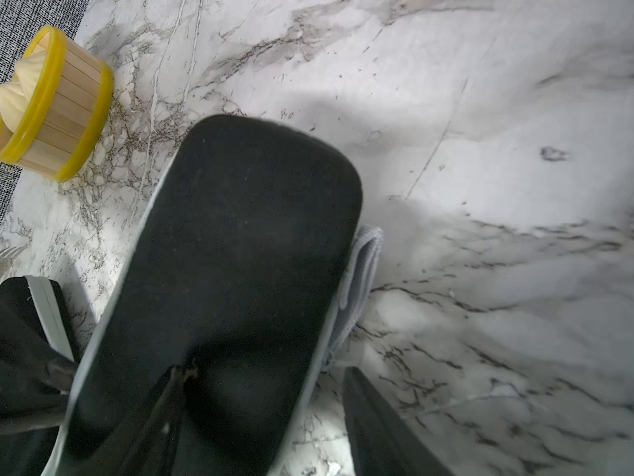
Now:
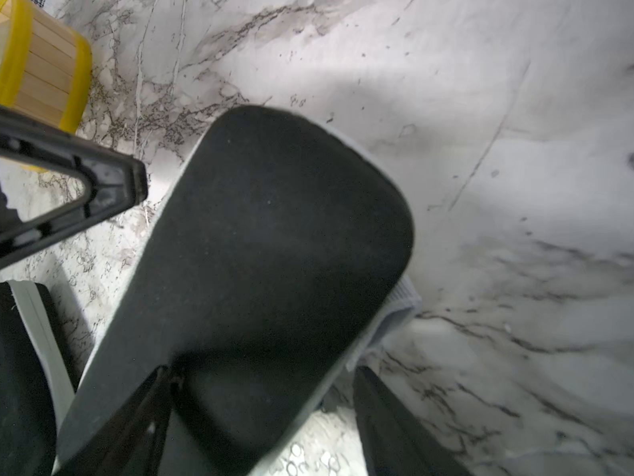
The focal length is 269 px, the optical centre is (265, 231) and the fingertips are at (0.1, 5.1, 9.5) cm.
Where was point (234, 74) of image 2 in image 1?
[235, 93]
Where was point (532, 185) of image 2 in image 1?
[470, 176]
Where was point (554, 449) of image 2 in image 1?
[489, 394]
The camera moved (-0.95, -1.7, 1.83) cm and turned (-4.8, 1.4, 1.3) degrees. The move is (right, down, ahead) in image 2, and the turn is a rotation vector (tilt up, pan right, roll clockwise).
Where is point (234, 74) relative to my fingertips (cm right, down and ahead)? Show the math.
Same point in image 1: (235, 93)
Lens distortion: small
Without the rotation = (235, 93) rotated by (4.8, -1.4, -1.3) degrees = (223, 64)
Shift in x = 223 − 234 = -11 px
Pixels from centre = 223 − 265 = -42 px
Depth = (focal length × move right − pixels from centre × move ahead) ÷ shift = (269 × (-0.95) − (-42) × 1.83) ÷ (-11) = (-255.55 − (-76.86)) ÷ (-11) = -178.69 ÷ (-11) = 16.2 cm
Right of the camera ≈ -1.9 cm
Down from the camera ≈ -8.8 cm
Offset = (right, down, depth) − fingertips = (-1.9, -8.8, 16.2) − (0.1, 5.1, 9.5) = (-2.0, -13.9, 6.7) cm
Would the fingertips close on that exact spot? no
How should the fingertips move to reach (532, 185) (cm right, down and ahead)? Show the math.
Same point in image 1: (470, 176)
Lens distortion: small
Without the rotation = (470, 176) rotated by (4.8, -1.4, -1.3) degrees = (462, 149)
Shift in x = 462 − 532 = -70 px
Pixels from centre = 462 − 265 = 197 px
Depth = (focal length × move right − pixels from centre × move ahead) ÷ shift = (269 × (-0.95) − 197 × 1.83) ÷ (-70) = (-255.55 − 360.51) ÷ (-70) = -616.06 ÷ (-70) = 8.8 cm
Right of the camera = (x − centre x) × depth ÷ focal length = (532 − 265) × 8.8 ÷ 269 = 8.7 cm
Down from the camera = (y − centre y) × depth ÷ focal length = (185 − 231) × 8.8 ÷ 269 = -1.5 cm
Offset = (right, down, depth) − fingertips = (8.7, -1.5, 8.8) − (0.1, 5.1, 9.5) = (8.6, -6.6, -0.7) cm
Would the fingertips close on that exact spot? no
